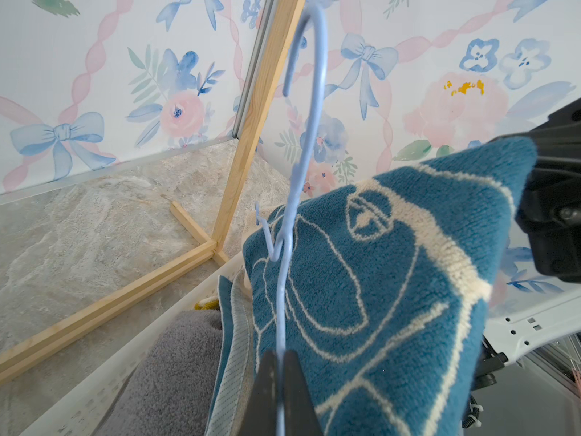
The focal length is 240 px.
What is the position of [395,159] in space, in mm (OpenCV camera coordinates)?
(283, -148, 679)

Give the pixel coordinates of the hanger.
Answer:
[304, 151]

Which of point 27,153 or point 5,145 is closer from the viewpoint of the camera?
point 5,145

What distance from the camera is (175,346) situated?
0.716 feet

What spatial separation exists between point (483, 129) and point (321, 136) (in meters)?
0.388

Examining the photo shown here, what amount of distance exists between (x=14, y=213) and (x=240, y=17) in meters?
0.617

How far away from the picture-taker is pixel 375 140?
0.685 m

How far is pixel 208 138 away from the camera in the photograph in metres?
0.790

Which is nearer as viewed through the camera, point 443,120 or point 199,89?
point 443,120

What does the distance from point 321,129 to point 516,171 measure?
0.691 metres

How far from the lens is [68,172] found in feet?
1.566

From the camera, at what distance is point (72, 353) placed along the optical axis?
0.292 m

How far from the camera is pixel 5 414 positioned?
23.8 cm

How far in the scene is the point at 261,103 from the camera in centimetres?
30.3

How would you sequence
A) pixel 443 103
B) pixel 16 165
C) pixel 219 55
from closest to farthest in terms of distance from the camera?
1. pixel 16 165
2. pixel 443 103
3. pixel 219 55

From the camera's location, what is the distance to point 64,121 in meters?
0.424

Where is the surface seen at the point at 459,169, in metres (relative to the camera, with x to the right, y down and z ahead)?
(0.074, -0.020, 0.110)

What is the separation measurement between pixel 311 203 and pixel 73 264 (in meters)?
0.408
